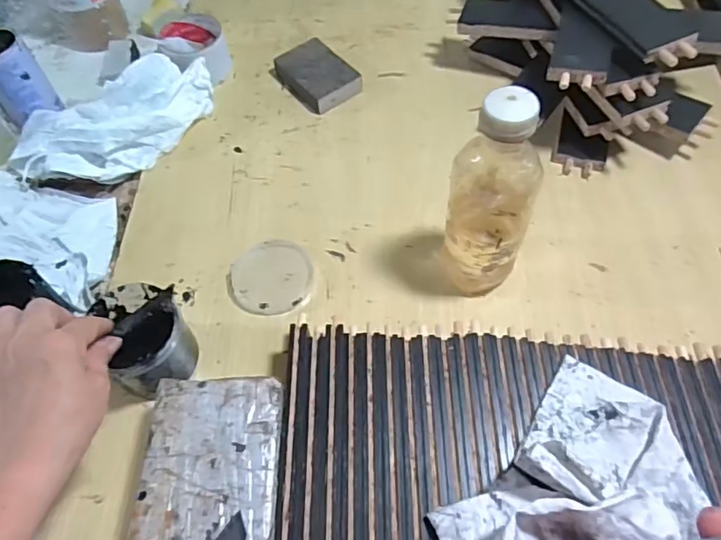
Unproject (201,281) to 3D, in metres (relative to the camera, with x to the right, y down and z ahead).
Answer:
(-0.164, 0.012, 0.566)

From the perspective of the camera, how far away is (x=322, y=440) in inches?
16.67

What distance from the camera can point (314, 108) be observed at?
68.6cm

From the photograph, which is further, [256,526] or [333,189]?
[333,189]

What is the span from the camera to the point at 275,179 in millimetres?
634

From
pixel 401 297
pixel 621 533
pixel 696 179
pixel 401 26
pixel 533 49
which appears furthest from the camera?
pixel 401 26

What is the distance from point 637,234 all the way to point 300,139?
15.46 inches

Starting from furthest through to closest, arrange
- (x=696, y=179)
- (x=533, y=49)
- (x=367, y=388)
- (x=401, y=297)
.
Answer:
1. (x=533, y=49)
2. (x=696, y=179)
3. (x=401, y=297)
4. (x=367, y=388)

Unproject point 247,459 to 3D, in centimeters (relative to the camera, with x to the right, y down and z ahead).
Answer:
(-8.3, 14.0, 40.5)

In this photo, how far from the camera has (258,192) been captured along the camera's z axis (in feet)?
2.050

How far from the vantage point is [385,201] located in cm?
61.1

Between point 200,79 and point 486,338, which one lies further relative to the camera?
point 200,79

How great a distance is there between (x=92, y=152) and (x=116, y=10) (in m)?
0.265

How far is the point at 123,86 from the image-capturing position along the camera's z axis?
0.654 m

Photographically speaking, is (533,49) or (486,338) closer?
(486,338)

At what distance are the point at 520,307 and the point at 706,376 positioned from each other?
6.29 inches

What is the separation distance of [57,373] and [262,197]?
0.318m

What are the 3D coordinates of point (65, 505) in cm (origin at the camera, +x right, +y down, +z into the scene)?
(-24.3, 19.5, 45.3)

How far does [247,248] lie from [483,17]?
1.280 feet

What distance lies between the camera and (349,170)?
25.07 inches

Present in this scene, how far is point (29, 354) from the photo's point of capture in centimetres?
36.0

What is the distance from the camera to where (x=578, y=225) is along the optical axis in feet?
1.942

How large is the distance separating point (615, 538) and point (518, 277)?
0.275 meters
